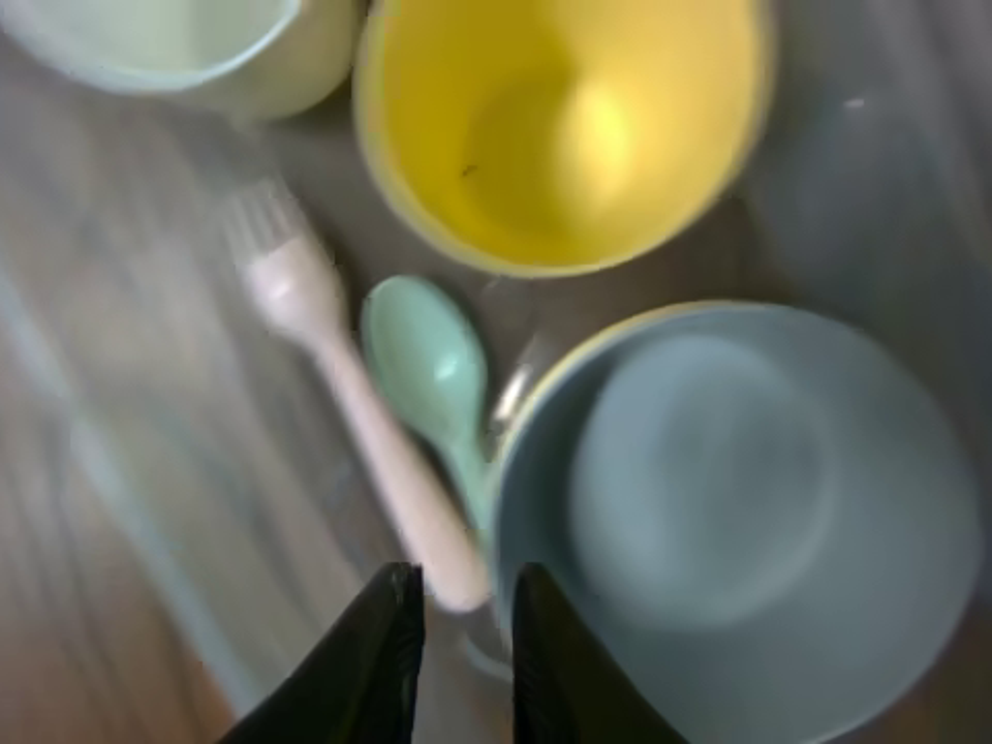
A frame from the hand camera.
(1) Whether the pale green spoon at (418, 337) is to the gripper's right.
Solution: No
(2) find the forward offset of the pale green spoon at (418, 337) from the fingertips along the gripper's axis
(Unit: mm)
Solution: 133 mm along the approach axis.
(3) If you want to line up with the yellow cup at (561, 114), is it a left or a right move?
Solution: From what I can see, right.
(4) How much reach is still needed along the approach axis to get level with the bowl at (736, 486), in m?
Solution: Approximately 0.101 m.
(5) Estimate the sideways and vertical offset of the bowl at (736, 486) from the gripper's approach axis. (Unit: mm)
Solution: In gripper coordinates, pointing the fingers straight at the bowl at (736, 486) calls for a shift of 84 mm to the right and 47 mm down.
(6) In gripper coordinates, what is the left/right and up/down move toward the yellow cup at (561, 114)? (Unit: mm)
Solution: It's 29 mm to the right and 57 mm up.
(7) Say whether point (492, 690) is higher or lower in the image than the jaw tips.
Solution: In the image, point (492, 690) appears lower than the jaw tips.
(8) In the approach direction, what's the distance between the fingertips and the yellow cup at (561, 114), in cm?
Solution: About 14.4 cm along the axis.
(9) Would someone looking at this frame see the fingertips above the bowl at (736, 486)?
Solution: No.
